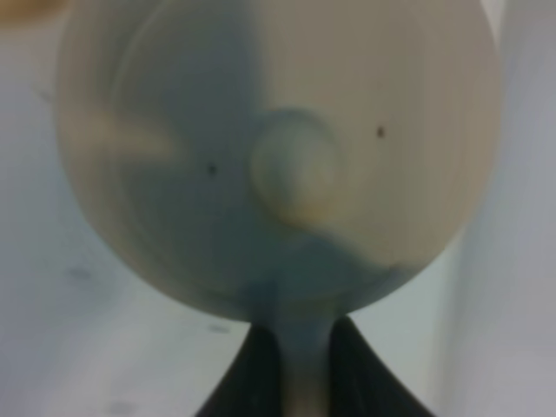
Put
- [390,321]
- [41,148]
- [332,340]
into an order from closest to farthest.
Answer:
[332,340] < [41,148] < [390,321]

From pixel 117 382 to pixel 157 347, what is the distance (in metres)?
0.027

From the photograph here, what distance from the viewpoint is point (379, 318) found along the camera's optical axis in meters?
0.450

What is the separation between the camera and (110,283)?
0.266 m

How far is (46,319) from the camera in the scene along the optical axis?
250 millimetres

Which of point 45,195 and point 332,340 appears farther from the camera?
point 45,195

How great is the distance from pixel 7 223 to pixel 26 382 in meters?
0.084

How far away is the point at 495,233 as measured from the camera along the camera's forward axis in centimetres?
46.8

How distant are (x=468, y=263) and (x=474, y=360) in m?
0.091

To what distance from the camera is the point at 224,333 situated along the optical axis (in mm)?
334

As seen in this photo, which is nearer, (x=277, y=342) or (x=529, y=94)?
(x=277, y=342)

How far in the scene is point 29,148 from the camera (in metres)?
0.216

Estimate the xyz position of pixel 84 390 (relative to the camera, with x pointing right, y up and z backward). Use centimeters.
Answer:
(-10.2, -9.5, -27.9)

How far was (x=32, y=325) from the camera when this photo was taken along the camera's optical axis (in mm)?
247

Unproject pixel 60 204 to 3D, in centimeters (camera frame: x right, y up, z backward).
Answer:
(-9.6, 0.2, -23.3)

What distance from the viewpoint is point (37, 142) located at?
217 millimetres

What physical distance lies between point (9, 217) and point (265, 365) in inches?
6.66
